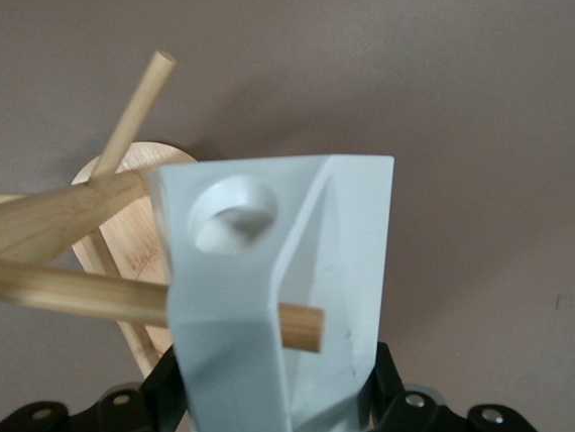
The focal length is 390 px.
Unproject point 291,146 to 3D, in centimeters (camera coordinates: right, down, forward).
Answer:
(0.4, -6.4, 36.4)

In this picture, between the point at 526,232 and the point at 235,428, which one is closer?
the point at 235,428

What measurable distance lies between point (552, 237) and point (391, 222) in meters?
0.210

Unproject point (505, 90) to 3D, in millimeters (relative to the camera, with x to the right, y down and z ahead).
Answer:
(229, -132, 401)

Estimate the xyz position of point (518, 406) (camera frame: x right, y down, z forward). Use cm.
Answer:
(29.3, 24.2, 47.5)

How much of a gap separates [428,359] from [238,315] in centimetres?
40.5

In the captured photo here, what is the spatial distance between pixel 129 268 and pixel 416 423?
0.972ft

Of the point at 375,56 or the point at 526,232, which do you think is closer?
the point at 375,56

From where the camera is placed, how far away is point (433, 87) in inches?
15.10

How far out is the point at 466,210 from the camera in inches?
16.28

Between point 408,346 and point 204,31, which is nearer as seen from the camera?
point 204,31

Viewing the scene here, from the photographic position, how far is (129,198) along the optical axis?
0.283 meters

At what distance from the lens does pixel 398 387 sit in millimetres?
120

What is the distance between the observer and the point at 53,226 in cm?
14.0

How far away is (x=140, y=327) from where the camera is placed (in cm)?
29.9

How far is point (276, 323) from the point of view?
96 mm

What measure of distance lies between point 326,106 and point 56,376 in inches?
13.59

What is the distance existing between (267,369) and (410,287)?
1.126ft

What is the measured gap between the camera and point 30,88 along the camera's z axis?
1.029 feet

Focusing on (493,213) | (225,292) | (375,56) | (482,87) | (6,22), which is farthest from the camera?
(493,213)

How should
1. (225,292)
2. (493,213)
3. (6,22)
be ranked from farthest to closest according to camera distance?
1. (493,213)
2. (6,22)
3. (225,292)

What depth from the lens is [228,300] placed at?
0.321 ft

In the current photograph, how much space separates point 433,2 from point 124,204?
334mm
